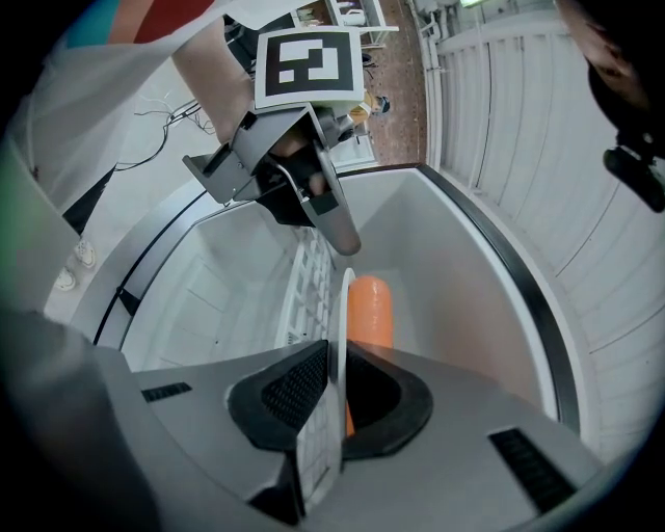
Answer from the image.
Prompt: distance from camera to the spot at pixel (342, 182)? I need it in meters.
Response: 0.201 meters

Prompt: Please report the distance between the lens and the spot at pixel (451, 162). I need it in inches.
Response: 79.2 inches

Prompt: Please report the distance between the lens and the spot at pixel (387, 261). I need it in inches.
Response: 11.9 inches

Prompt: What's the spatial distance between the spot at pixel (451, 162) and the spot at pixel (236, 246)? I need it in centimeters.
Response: 327.8 centimeters

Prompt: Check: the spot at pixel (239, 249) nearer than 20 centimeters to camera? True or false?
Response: false

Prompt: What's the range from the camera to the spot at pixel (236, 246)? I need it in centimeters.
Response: 28.4 centimeters

